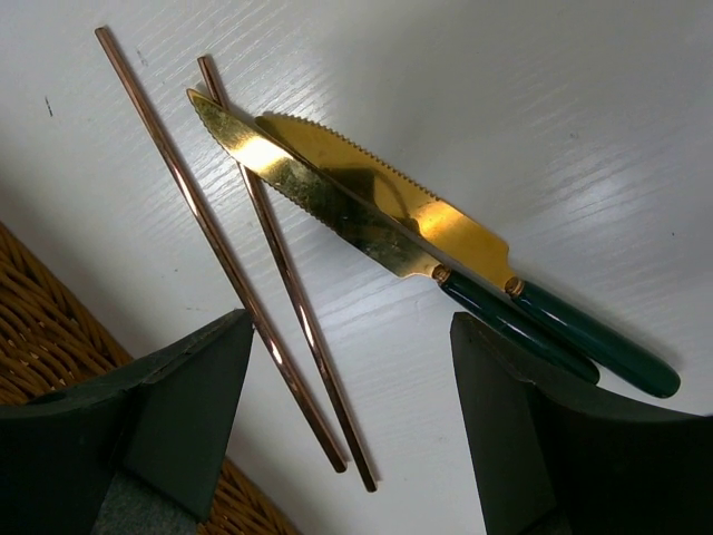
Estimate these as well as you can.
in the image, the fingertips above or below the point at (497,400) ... above
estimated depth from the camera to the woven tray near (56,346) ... 195 mm
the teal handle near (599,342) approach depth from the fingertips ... 6 mm
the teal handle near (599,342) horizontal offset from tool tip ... 98 mm right
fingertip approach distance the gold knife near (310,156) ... 50 mm
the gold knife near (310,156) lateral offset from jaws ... 15 mm left
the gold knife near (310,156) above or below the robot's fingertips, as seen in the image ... above
